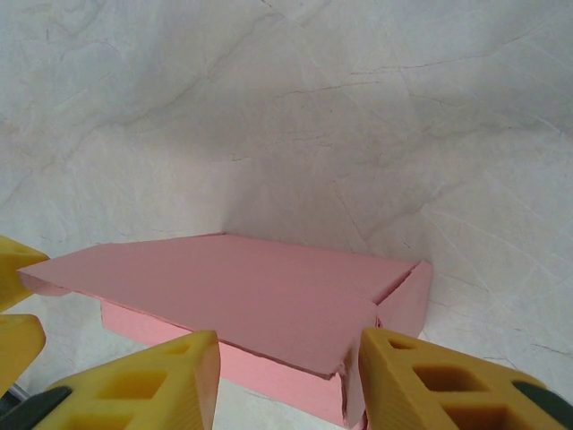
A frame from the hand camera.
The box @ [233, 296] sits 5.1 in from the camera.
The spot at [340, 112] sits 8.8 in from the camera.
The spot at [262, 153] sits 10.0 in from the camera.
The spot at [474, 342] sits 7.5 in from the camera.
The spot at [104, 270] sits 6.2 in from the camera.
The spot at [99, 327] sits 14.4 in from the camera.
